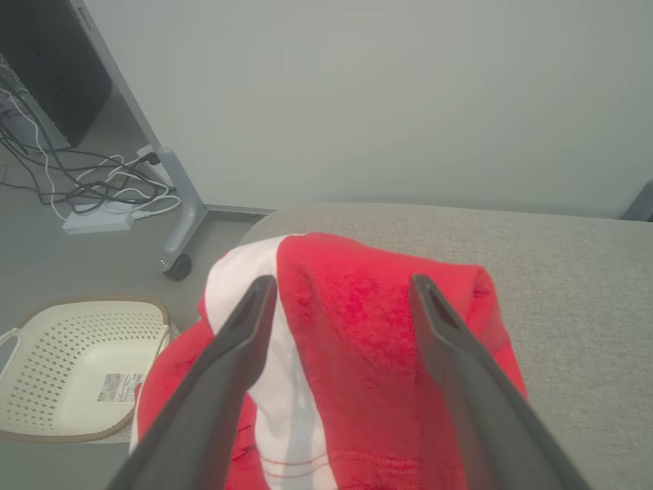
Report the depth value at the spot at pixel (x=516, y=269). Answer in cm. Round it. Return JSON.
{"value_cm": 30}
Report the depth value at the spot at pixel (x=342, y=29). Answer in cm. Round it. Return JSON.
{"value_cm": 46}
Report the depth value at the spot at pixel (x=586, y=258). Answer in cm. Round it. Return JSON.
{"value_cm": 30}
Report the depth value at the spot at pixel (x=255, y=73). Answer in cm. Round it. Return JSON.
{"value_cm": 55}
Report the depth value at the spot at pixel (x=569, y=106). Answer in cm. Round it. Return JSON.
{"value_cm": 47}
Report the depth value at the spot at pixel (x=633, y=17). Answer in cm. Round it. Return JSON.
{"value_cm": 36}
So how far away from us is the spot at pixel (x=409, y=116) in this picture in cm? Round it. Return JSON.
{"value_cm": 54}
Could you work out the distance between the spot at pixel (x=633, y=17) and the spot at pixel (x=255, y=73) in cm? Round it. Return JSON.
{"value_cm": 53}
